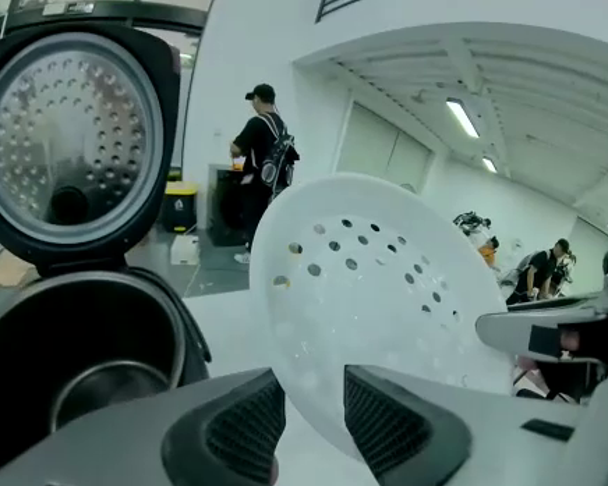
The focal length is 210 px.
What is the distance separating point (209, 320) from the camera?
0.425 m

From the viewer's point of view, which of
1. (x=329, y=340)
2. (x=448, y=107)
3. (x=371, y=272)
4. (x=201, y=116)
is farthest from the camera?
(x=448, y=107)

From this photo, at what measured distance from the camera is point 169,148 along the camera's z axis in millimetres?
212

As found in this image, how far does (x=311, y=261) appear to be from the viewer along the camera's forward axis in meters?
0.142

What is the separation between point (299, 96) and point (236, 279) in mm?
2627

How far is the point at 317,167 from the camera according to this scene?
3.398m

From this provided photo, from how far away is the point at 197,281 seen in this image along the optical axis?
5.496ft

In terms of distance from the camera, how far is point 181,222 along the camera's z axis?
234.4 cm

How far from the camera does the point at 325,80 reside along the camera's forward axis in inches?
109.52

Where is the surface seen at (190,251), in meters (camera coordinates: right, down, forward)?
(-1.063, 0.064, 1.850)

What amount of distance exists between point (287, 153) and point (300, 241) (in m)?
1.706

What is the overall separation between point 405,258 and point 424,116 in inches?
192.83

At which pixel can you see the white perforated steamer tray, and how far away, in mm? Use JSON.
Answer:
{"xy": [368, 284], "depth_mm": 144}

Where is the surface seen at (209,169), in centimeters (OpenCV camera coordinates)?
(-105.8, -84.5, 224.4)

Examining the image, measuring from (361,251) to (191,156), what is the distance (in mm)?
2934

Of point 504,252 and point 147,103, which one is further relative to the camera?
point 504,252

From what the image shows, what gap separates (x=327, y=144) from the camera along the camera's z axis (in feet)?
10.844

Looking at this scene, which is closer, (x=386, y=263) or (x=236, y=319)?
(x=386, y=263)
